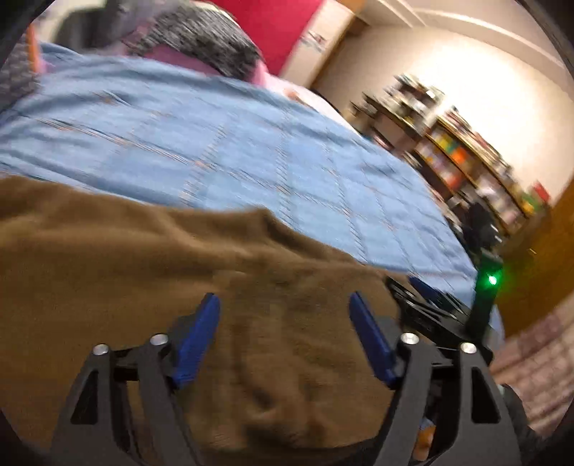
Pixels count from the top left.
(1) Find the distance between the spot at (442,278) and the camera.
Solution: 412 mm, roughly.
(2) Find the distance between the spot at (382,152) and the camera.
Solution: 774 mm, roughly.
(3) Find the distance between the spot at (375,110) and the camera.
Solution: 3017 mm, roughly.
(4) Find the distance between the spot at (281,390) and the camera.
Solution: 138 mm, roughly.
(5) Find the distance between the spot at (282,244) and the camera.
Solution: 243 mm, roughly.
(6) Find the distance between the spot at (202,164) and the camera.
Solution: 293 mm, roughly.
